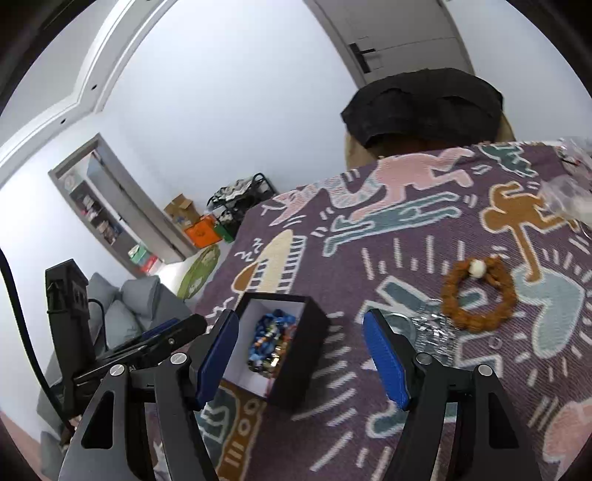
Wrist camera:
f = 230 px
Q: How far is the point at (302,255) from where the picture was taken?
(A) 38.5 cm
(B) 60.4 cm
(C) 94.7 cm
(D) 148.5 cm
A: (A) 38.5 cm
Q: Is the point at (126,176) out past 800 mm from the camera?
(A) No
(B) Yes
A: (B) Yes
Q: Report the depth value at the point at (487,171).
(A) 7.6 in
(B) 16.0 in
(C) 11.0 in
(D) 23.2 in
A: (C) 11.0 in
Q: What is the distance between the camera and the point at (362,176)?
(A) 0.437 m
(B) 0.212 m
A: (A) 0.437 m
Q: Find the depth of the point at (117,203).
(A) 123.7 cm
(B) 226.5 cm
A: (B) 226.5 cm
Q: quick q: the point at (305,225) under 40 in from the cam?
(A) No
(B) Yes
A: (B) Yes
